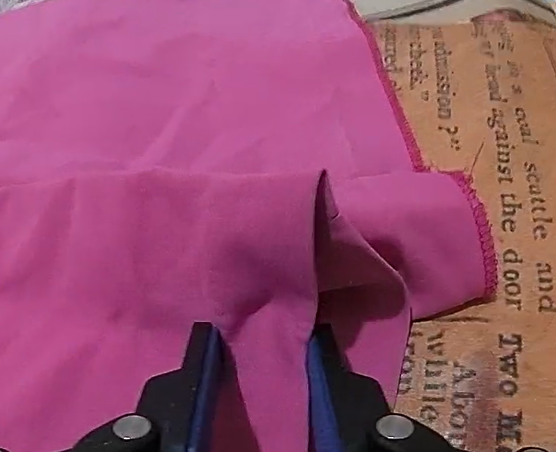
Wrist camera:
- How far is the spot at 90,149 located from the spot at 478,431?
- 16.3 centimeters
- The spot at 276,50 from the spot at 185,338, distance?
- 14.2 centimeters
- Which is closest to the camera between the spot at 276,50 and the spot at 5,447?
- the spot at 5,447
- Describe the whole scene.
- A piece of bright pink fabric with stitched edges lies partly folded over a brown surface printed with dark text. Dark gripper fingers reach in from the bottom, right up against the cloth.
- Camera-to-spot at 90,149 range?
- 16.7 centimeters
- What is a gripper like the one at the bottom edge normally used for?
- Grasping and holding things.
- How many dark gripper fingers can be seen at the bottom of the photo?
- There are two dark gripper fingers.
